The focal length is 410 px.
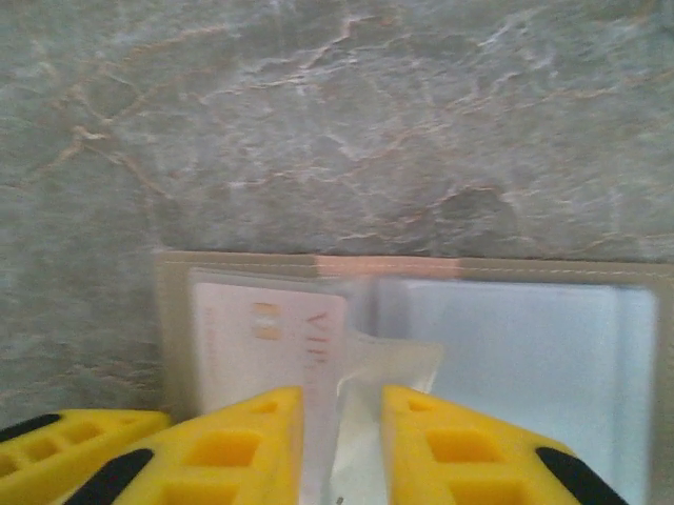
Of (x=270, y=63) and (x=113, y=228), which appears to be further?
(x=113, y=228)

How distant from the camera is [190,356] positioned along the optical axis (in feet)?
0.491

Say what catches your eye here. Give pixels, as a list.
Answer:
- clear plastic sleeves (527, 358)

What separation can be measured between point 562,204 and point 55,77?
0.181 metres

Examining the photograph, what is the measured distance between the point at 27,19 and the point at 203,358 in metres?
0.142

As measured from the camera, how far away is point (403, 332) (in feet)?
0.422

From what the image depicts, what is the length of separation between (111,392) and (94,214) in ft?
0.230

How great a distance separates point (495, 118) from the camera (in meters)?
0.116

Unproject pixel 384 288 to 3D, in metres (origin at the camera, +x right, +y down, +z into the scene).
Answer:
(0.014, 0.012, 0.129)

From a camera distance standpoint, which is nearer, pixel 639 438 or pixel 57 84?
pixel 639 438

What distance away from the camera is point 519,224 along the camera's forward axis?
0.386ft

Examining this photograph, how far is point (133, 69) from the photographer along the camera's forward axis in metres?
0.144

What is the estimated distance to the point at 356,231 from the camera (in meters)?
0.130

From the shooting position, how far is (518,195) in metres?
0.117

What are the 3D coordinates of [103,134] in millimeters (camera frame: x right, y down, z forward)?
(-87, -42, 149)

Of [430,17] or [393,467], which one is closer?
[393,467]

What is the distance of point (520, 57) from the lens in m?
0.113

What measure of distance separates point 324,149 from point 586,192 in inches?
3.00
